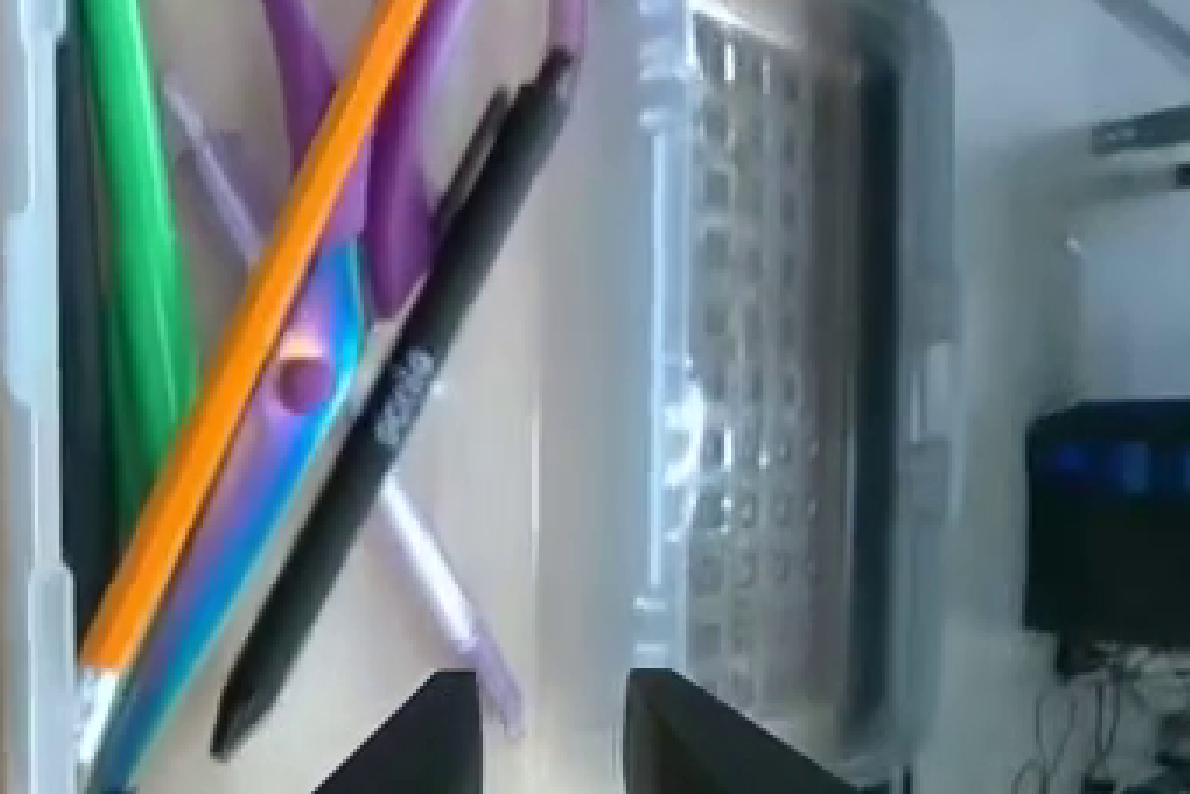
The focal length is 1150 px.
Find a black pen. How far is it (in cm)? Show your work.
Pixel: (526, 134)
Opposite edges: (216, 752), (564, 53)
Size in pixels = sqrt((564 - 216)^2 + (752 - 53)^2) = 781 px
Real size ≈ 15.4 cm
Depth = focal length * real size / size in pixels = 1150 * 15.4 / 781 = 22.7 cm
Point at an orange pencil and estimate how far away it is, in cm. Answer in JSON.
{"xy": [253, 330], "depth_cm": 18.4}
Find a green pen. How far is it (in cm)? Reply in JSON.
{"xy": [152, 355], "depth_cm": 18.1}
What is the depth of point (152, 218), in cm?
18.1
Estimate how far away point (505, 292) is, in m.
0.240
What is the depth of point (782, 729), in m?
0.323
